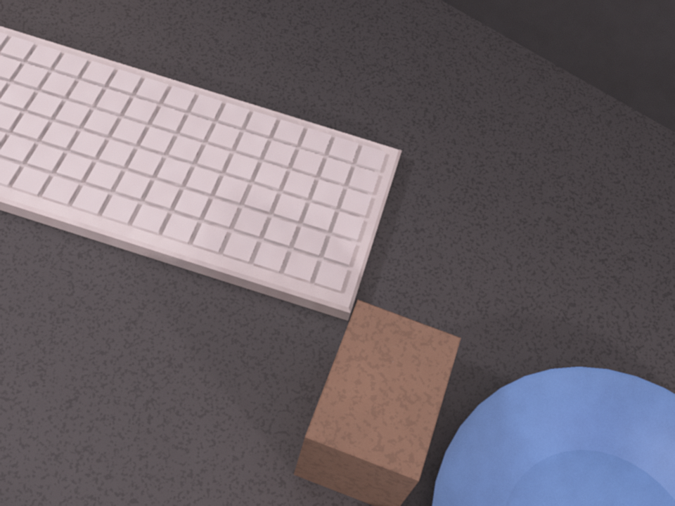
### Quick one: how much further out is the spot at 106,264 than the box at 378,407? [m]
0.091

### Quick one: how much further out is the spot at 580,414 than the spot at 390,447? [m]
0.078

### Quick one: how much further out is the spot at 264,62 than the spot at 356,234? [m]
0.087

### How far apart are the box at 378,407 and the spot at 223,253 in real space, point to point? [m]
0.144

